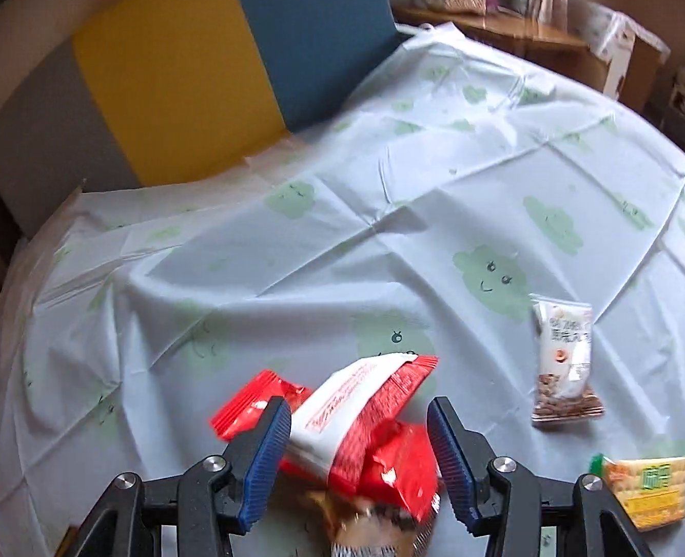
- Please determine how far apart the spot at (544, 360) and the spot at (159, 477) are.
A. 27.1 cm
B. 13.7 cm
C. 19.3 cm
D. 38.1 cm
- A
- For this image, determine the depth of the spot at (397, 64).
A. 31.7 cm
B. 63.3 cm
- B
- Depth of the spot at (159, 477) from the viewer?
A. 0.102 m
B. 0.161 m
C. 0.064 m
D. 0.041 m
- B
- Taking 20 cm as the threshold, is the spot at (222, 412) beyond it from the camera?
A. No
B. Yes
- A
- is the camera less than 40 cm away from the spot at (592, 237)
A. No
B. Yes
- B
